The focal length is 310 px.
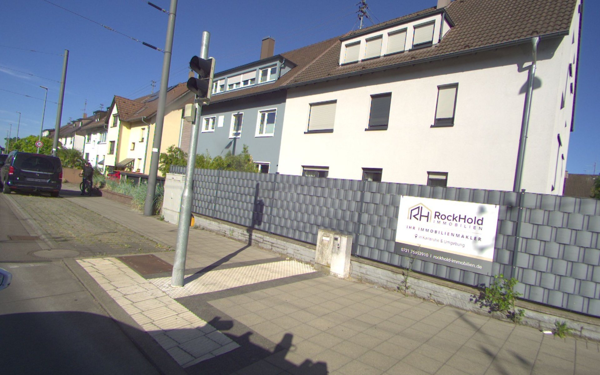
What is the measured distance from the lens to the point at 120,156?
1221 inches

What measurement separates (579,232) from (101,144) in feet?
149

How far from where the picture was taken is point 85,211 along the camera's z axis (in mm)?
11305

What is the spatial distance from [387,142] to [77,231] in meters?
10.3

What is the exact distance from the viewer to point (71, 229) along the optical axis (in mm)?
7770

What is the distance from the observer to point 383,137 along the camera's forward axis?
39.6ft

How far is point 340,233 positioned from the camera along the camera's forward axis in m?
6.23

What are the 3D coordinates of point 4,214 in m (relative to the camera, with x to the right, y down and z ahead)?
(-8.50, 0.52, 8.83)

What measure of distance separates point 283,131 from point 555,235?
13.1m

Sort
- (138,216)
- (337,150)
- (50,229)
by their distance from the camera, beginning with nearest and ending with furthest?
(50,229), (138,216), (337,150)

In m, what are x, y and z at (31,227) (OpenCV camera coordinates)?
(-6.56, 0.74, 7.50)

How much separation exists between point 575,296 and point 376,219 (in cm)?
289

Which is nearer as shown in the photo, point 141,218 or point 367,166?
point 141,218

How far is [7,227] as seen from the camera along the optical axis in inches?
285

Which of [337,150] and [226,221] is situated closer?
[226,221]

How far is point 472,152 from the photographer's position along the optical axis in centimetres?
994

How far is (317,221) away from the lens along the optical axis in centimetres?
663

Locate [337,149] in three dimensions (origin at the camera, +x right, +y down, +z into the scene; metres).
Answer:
(1.57, -1.96, 13.59)

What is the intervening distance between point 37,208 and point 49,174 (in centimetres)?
390

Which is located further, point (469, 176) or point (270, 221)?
point (469, 176)

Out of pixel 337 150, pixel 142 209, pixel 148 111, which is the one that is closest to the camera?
pixel 142 209

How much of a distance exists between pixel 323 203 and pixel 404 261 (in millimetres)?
2064

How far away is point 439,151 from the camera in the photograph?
1060 cm
